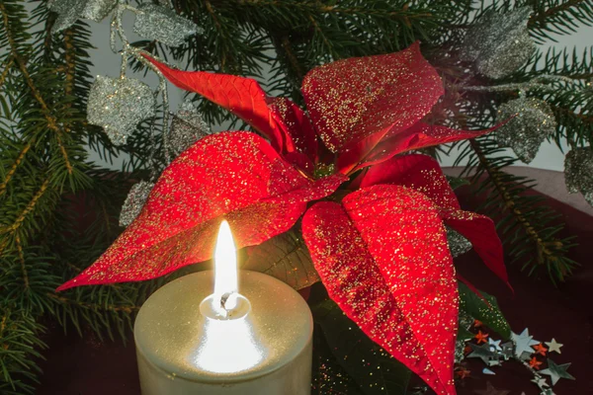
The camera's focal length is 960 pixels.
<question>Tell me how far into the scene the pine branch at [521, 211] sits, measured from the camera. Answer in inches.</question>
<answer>21.4 inches</answer>
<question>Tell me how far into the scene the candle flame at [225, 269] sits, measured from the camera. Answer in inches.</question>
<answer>14.5 inches</answer>
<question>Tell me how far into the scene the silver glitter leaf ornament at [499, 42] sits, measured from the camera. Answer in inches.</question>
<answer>20.4 inches</answer>
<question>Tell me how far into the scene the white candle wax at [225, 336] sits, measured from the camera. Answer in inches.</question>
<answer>14.2 inches</answer>
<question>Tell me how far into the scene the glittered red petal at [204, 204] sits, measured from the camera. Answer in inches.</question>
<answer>14.5 inches</answer>
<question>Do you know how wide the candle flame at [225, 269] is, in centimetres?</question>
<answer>0.8 centimetres</answer>
